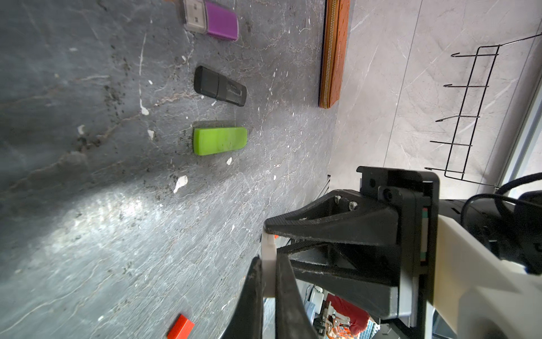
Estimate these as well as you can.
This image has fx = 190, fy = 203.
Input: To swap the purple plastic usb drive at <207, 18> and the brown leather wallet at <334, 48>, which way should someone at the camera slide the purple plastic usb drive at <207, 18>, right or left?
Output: right
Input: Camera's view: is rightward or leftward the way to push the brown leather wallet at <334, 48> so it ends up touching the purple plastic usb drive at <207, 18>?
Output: leftward
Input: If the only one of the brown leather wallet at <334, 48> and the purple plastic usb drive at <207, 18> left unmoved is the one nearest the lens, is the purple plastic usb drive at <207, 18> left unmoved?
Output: yes
